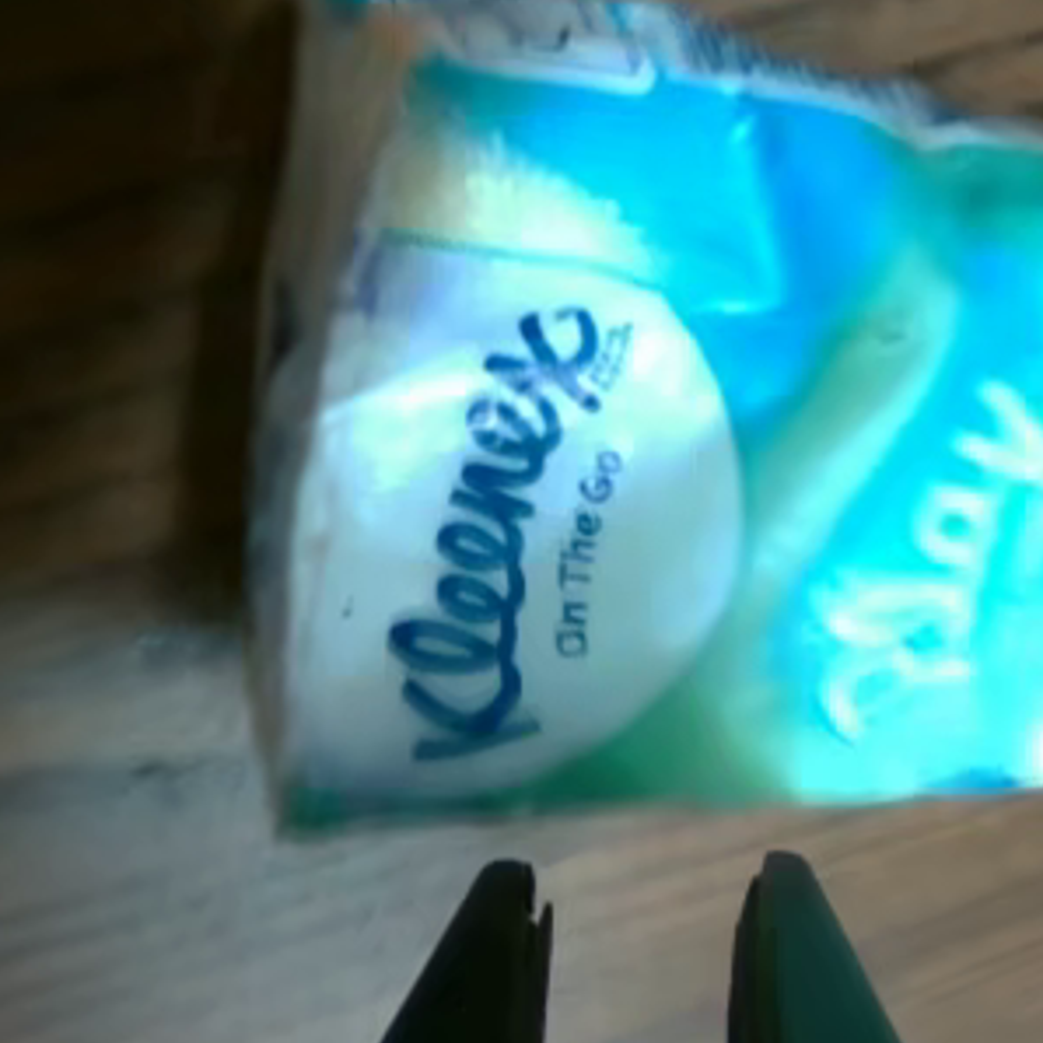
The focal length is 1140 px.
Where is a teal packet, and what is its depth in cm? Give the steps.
Position in the image: (792, 369)
Endpoints: (764, 803), (825, 74)
Size in the image = √((825 - 764)² + (803 - 74)²) = 732 px
Physical size ≈ 5.0 cm
Distance from the camera = focal length × physical size / size in the image = 1140 × 5.0 / 732 = 7.8 cm
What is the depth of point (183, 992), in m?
0.113
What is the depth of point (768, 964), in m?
0.068
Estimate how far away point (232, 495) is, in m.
0.090
